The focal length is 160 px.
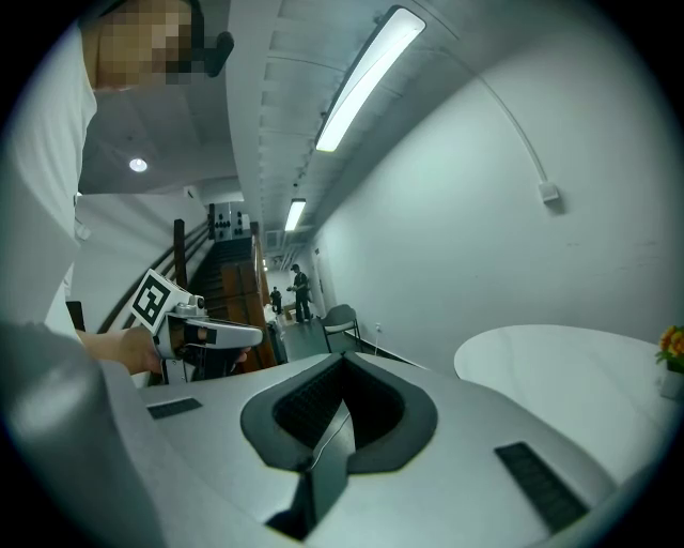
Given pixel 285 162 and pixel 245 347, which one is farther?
pixel 285 162

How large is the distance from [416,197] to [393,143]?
62.6cm

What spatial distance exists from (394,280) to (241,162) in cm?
212.8

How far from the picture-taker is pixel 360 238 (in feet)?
6.838

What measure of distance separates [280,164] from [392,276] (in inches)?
80.69

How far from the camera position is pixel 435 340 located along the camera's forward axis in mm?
1231

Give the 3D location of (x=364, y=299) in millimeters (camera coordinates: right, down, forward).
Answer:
(307, 369, 2186)

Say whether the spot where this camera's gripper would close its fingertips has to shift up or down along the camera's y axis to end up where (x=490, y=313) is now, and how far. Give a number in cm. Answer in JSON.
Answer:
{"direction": "down", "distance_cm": 21.0}

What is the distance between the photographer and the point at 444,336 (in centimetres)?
115.2

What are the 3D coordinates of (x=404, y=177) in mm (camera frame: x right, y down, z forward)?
(552, -849, 1269)

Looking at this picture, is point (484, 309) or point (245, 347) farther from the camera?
point (484, 309)

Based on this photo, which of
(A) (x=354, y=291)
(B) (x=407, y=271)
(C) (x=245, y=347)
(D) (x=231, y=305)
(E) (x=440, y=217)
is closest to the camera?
(C) (x=245, y=347)

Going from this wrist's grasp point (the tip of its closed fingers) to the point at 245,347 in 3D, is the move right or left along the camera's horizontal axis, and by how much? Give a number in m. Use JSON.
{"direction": "left", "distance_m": 0.123}

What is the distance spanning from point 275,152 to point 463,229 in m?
2.169

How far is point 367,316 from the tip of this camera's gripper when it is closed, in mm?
2199

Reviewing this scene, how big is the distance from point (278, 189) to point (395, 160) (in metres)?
1.925

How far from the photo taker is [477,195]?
77.9 centimetres

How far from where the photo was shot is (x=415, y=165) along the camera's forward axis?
1.142 meters

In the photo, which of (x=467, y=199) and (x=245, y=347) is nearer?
(x=245, y=347)

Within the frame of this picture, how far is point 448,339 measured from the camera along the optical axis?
111.8 centimetres

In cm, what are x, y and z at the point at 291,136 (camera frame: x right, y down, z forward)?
(-58.7, -155.3, 148.2)

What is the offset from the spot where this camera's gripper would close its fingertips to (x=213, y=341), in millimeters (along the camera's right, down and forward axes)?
(-156, 35, 56)

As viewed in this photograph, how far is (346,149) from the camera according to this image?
72.45 inches

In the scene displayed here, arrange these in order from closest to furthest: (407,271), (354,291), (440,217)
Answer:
(440,217)
(407,271)
(354,291)

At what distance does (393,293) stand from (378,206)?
0.962 meters

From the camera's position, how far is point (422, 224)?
3.983 feet

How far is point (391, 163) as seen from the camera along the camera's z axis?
1.365 metres
